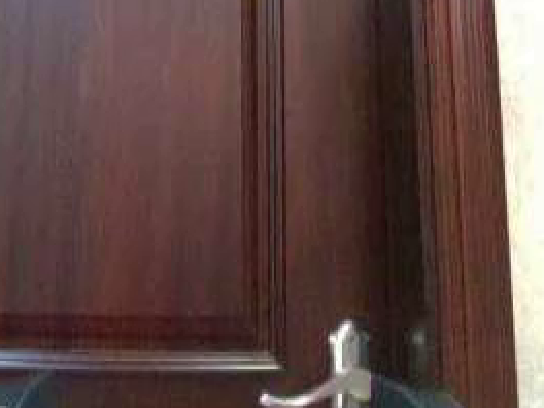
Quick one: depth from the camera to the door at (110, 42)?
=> 29.2 inches.
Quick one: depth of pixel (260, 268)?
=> 28.9 inches.
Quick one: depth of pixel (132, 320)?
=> 27.8 inches.
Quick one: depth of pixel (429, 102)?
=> 27.0 inches.
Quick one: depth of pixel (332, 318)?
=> 29.1 inches.
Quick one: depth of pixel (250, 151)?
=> 29.5 inches.
